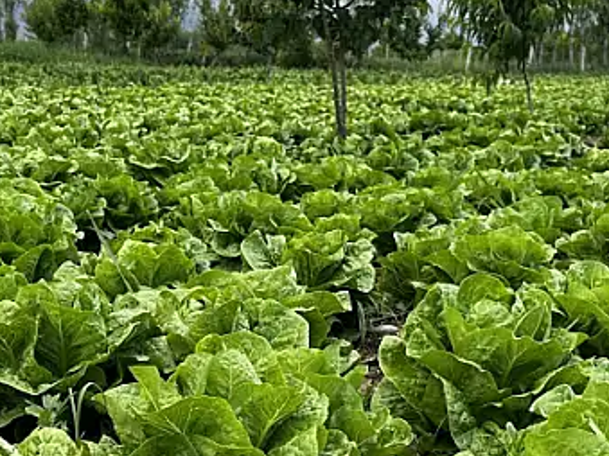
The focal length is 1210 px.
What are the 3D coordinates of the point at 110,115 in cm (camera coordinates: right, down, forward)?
(-215, -124, 1368)

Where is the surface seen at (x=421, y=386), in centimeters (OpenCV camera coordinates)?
(33, 45, 340)

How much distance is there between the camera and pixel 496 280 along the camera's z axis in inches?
140

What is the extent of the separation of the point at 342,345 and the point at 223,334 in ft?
1.11

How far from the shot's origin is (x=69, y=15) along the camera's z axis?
44.2 meters

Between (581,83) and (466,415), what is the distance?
29768mm

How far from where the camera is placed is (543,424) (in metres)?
2.42

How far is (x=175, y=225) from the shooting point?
21.2ft

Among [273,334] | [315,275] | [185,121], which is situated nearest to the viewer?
[273,334]

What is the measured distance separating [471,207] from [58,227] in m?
2.59

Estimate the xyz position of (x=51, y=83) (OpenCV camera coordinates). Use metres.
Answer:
(-5.50, -3.15, 26.98)

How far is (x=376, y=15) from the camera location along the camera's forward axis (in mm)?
11813

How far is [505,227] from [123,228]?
282cm

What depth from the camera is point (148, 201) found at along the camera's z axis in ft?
23.2

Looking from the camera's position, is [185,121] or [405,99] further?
[405,99]

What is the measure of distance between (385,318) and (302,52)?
35.4m

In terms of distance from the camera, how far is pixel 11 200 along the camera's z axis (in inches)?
221

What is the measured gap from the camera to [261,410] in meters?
2.63

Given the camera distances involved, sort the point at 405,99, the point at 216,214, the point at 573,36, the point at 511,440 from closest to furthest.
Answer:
the point at 511,440, the point at 216,214, the point at 405,99, the point at 573,36

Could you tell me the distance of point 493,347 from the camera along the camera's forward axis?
10.6 ft

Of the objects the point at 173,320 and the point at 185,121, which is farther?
the point at 185,121

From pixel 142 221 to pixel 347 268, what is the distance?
250cm

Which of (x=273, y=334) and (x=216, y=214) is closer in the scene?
(x=273, y=334)
